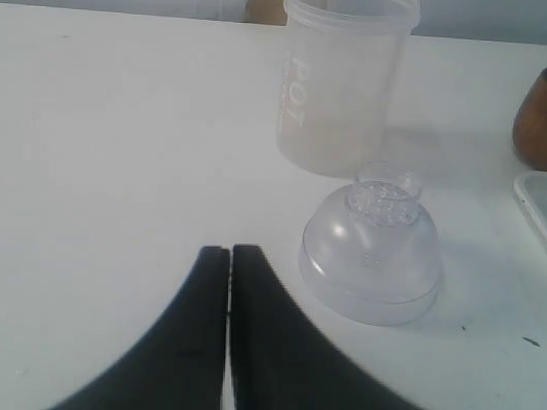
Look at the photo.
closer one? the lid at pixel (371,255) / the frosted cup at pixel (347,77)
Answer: The lid
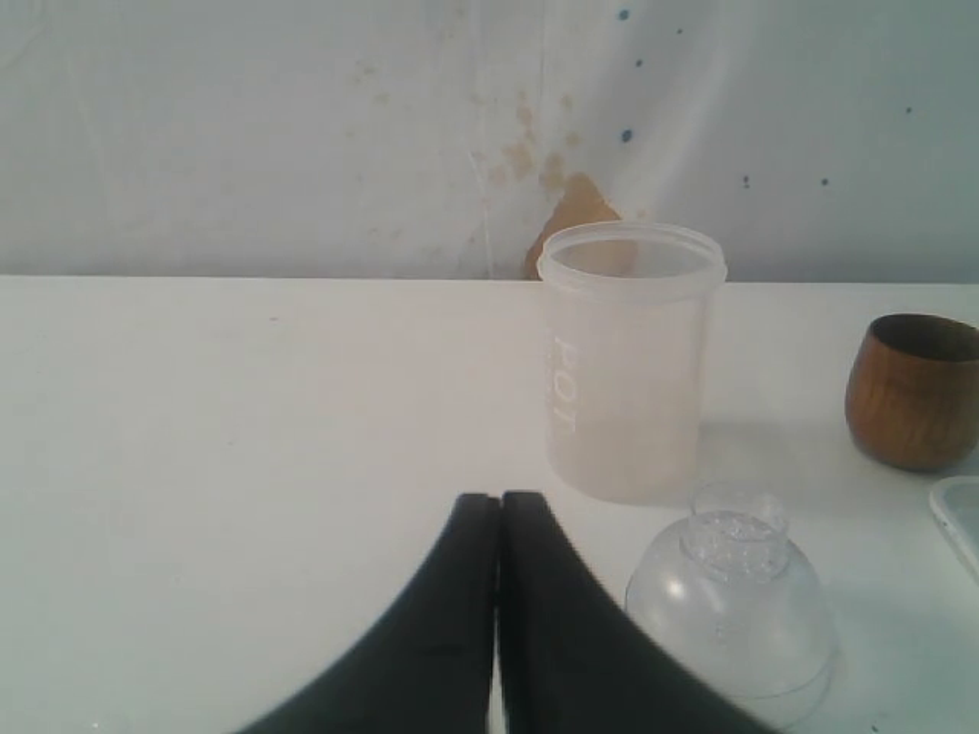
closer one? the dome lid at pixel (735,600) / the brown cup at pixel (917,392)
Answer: The dome lid
